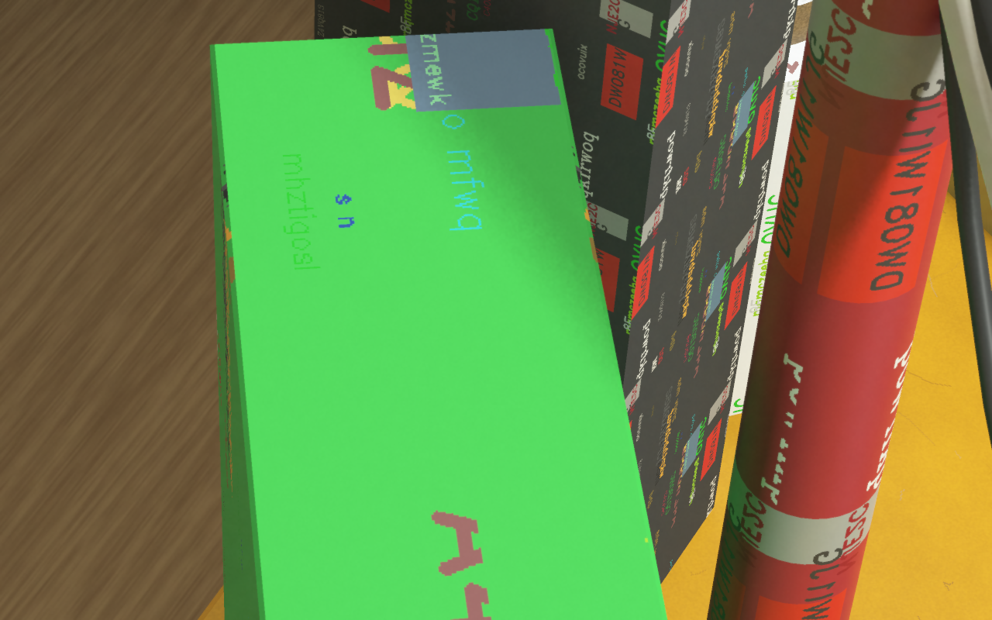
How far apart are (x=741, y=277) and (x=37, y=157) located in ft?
4.56

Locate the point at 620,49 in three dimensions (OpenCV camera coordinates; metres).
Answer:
(0.021, -0.045, 0.530)

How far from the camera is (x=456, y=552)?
450 mm

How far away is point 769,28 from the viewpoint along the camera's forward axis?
0.58 metres

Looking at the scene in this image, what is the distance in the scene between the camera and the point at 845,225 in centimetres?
45.4

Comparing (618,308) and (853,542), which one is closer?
(853,542)

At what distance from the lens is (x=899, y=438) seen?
72.1cm

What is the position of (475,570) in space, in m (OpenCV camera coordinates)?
(-0.003, 0.038, 0.448)

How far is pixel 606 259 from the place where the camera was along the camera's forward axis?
0.57 metres

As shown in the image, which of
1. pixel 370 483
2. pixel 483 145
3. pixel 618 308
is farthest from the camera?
pixel 618 308

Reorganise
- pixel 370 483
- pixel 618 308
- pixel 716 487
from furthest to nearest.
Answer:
pixel 716 487 → pixel 618 308 → pixel 370 483

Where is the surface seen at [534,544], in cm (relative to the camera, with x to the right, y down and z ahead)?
(0.6, 3.4, 45.2)

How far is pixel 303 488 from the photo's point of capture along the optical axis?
457 millimetres

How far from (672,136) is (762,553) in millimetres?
80

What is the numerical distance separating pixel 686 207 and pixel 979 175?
201mm

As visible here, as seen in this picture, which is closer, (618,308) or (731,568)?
(731,568)

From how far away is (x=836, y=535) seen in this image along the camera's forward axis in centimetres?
51.0

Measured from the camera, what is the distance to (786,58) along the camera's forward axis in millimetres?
597

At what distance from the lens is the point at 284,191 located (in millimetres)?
497

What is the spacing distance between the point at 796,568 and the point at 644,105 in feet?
0.28

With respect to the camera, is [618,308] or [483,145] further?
[618,308]

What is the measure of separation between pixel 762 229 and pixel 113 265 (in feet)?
4.22

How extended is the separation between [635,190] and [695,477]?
0.452 feet
